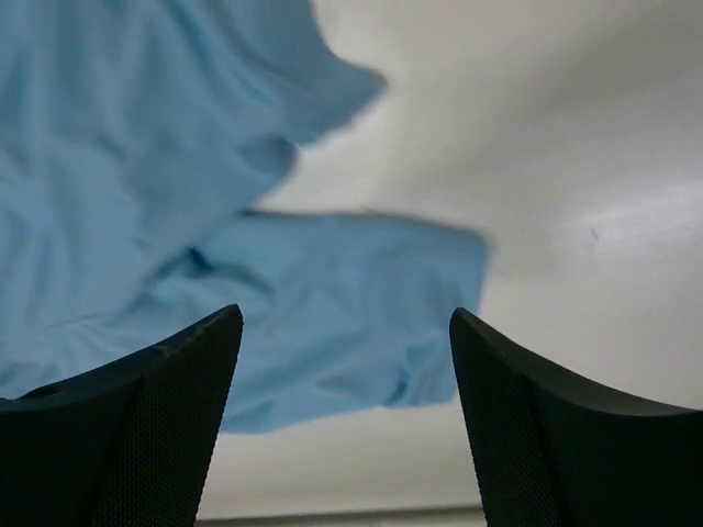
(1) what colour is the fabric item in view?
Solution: The fabric is light blue.
(2) Camera distance of the surface at 383,246 in cm?
Solution: about 24.9 cm
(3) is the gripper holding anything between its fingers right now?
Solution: No, the fingers are open.
(4) Checking: how far is the spot at 330,318 from my camera right now in cm?
Solution: about 27.9 cm
(5) Check whether the distance from the camera to the surface at 313,480 exceeds 50 cm. True or false?
Solution: false
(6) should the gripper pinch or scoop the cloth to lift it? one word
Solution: Pinch
(7) Along the viewing direction, how far away is the surface at 400,292 in cm?
Solution: about 26.0 cm
